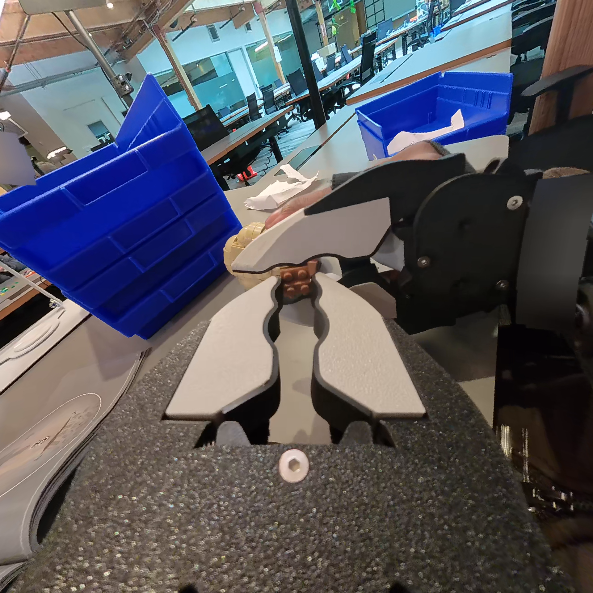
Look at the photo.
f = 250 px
The spot at pixel (70, 553) lies at roughly 4 cm from the camera.
The camera is separated from the spot at pixel (547, 10) by 144 cm.
From the viewpoint of this photo, the spot at pixel (119, 426) is 6 cm away.
The z-distance from the camera to the spot at pixel (424, 157) is 13 cm.
The spot at pixel (497, 13) is at a depth of 281 cm.
From the lens, the spot at pixel (360, 332) is about 9 cm away.
The depth of the spot at pixel (38, 322) is 50 cm.
